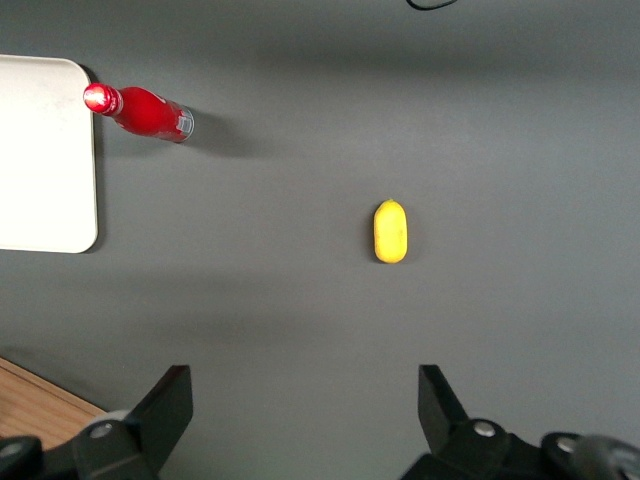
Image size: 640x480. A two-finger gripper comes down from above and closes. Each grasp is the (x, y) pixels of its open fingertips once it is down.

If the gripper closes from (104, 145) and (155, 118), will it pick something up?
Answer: No

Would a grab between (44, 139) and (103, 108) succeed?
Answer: No

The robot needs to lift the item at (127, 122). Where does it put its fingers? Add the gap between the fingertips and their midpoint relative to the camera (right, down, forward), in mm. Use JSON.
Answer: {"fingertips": [[122, 74], [122, 135]], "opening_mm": 60, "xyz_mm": [-204, -136, 385]}

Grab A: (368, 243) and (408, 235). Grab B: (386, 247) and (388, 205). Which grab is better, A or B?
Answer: A

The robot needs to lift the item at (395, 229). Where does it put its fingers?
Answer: [[365, 230], [409, 229]]

